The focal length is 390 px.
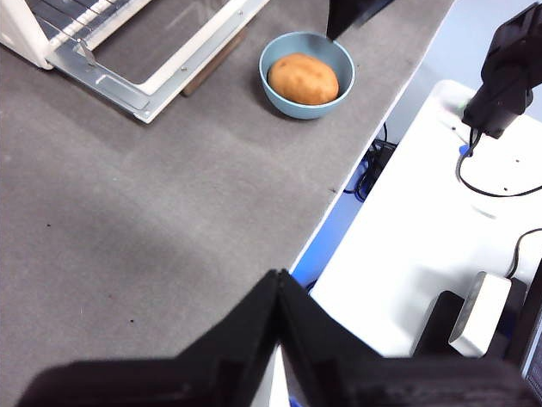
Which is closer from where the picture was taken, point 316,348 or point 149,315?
point 316,348

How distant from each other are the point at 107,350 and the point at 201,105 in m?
0.313

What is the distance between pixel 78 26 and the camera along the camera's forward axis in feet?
1.638

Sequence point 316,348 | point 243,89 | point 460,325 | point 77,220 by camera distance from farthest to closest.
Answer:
point 243,89 → point 77,220 → point 460,325 → point 316,348

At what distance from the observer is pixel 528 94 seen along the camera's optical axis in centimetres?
44.9

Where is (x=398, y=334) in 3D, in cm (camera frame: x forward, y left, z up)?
(41.7, -13.7, -14.0)

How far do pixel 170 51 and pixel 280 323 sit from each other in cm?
52.4

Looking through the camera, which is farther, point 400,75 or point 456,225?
point 400,75

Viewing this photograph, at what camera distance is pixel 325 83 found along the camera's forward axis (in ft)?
1.591

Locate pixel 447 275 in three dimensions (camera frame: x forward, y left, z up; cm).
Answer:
(44.7, -20.3, -8.3)

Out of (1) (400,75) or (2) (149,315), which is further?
(1) (400,75)

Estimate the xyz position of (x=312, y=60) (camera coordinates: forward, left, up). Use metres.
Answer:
(0.493, -0.053, 0.180)

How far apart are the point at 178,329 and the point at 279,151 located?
0.795ft

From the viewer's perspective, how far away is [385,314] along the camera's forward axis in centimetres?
42.4

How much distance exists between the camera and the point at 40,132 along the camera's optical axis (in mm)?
486

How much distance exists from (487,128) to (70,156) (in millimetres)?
530

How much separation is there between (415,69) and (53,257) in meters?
0.530

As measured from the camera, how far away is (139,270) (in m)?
0.428

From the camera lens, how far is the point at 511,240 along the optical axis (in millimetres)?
469

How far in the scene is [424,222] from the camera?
471 millimetres

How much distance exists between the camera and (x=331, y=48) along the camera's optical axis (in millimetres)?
512

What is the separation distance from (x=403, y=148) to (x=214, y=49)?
27.6 centimetres

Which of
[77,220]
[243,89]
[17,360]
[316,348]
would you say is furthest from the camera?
[243,89]
